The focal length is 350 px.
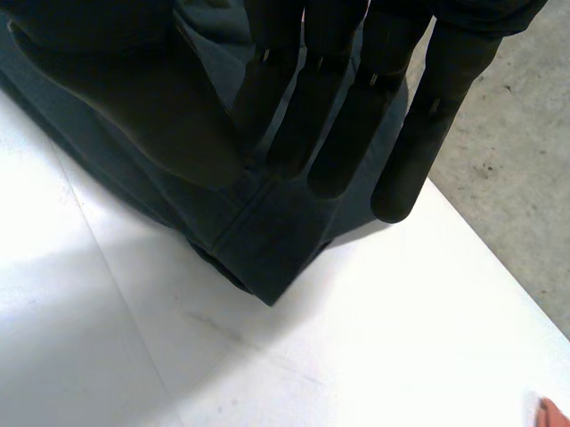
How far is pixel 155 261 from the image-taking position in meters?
0.170

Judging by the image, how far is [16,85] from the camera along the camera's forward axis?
17.6 cm

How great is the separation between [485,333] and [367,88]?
0.315m

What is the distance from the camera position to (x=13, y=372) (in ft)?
0.374

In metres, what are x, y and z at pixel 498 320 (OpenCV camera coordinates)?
(0.234, 0.119, 0.377)

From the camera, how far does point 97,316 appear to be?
0.139m

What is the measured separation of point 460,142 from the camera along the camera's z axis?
1.826 ft

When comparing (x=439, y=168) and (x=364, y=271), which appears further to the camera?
(x=439, y=168)

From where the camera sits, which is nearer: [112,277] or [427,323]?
[112,277]

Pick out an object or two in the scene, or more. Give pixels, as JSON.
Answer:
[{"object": "cloth", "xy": [259, 241]}]

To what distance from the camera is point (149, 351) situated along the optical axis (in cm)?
14.2

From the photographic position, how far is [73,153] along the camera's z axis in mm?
177

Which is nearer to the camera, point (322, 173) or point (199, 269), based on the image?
point (322, 173)

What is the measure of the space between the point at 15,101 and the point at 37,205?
67 millimetres

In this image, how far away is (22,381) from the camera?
0.114m

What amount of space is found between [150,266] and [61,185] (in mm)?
58

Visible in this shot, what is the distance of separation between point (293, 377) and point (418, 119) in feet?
0.442

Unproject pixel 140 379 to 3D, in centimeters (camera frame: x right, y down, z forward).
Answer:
(-5.4, 6.5, 13.4)
